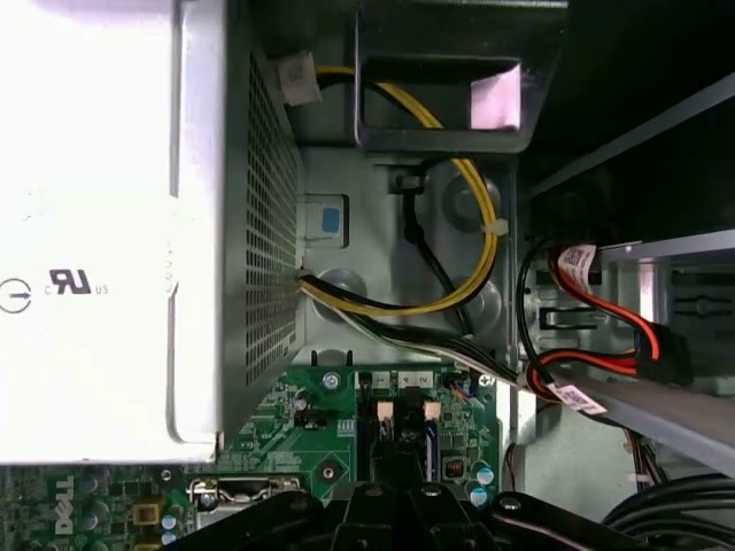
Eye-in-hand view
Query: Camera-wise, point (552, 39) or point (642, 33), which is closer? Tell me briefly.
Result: Point (552, 39) is closest.
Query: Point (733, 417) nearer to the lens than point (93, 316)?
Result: no
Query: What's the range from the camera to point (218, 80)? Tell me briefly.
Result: It's 7.3 centimeters away.
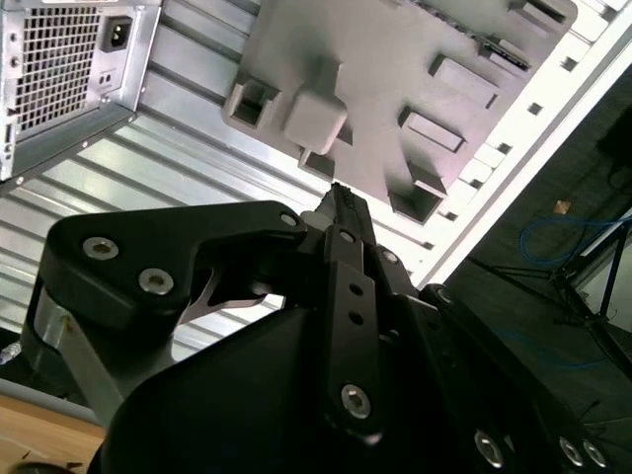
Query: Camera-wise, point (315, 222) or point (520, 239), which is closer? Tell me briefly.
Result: Point (315, 222) is closest.
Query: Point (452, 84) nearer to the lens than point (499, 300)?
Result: yes
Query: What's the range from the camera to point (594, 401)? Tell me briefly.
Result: It's 175.4 centimeters away.
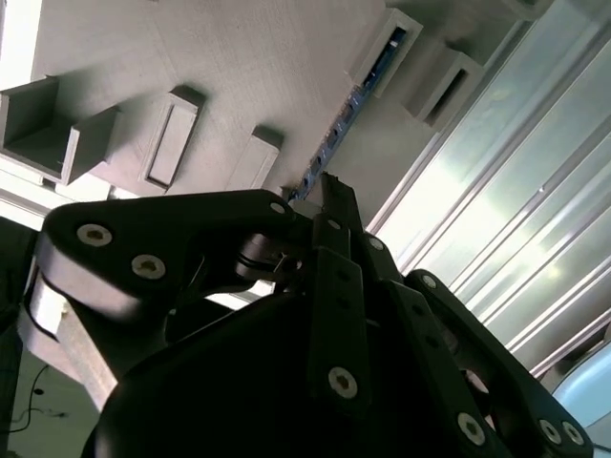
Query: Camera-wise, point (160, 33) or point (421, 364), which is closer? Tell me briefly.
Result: Point (421, 364) is closest.
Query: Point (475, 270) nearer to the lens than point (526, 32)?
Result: no
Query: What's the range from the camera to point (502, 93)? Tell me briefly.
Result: It's 20.5 centimeters away.
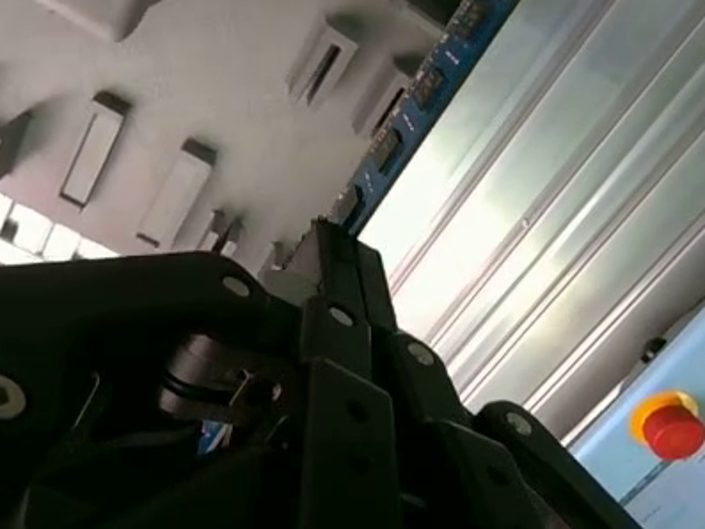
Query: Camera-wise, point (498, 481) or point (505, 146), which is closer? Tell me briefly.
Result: Point (498, 481) is closest.
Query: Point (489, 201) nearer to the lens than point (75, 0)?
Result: no
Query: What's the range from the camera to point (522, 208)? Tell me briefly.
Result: It's 38.3 centimeters away.
